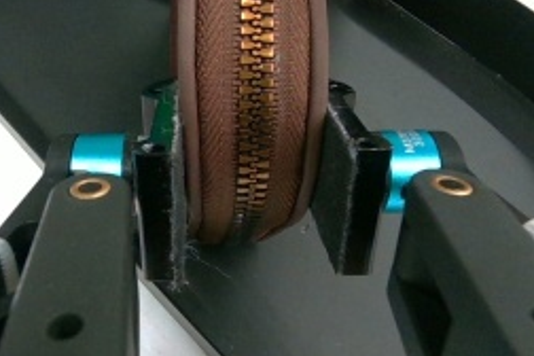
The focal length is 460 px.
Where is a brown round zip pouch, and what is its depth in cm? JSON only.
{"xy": [251, 47], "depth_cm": 9.0}
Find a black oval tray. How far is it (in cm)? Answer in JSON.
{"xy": [22, 24], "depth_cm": 17.8}
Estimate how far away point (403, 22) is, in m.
0.186
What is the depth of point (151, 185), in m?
0.081
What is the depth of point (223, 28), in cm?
9.0
